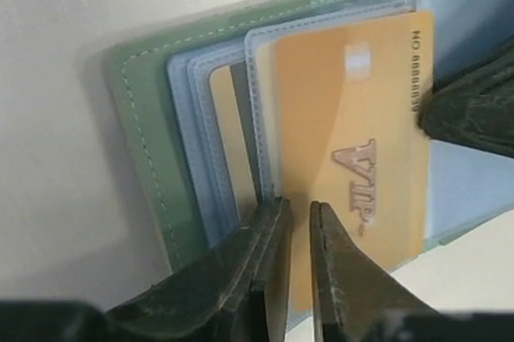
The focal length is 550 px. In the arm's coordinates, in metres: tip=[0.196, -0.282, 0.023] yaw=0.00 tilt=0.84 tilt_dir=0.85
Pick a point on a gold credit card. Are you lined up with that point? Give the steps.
Gold credit card: at (349, 136)
Spot straight below the gripper: (286, 201)
Offset right in the image: about 0.020 m
Offset up in the image: about 0.016 m
Image right, in the arm's axes = (cos(yaw), sin(yaw)) = (cos(0.00), sin(0.00)) = (1.000, 0.000)
Image up, in the arm's axes = (-sin(yaw), cos(yaw)) = (0.000, 1.000)
Move = offset right * image right + offset up * image up = 0.020 * (1.000, 0.000) + 0.016 * (0.000, 1.000) = (0.020, 0.016) m
Goal = tip + move = (0.196, -0.282) + (0.020, 0.016) = (0.216, -0.266) m
Length of the move = sqrt(0.020^2 + 0.016^2) = 0.026 m
Lined up (within 0.02 m)? 0.026 >= 0.02, so no
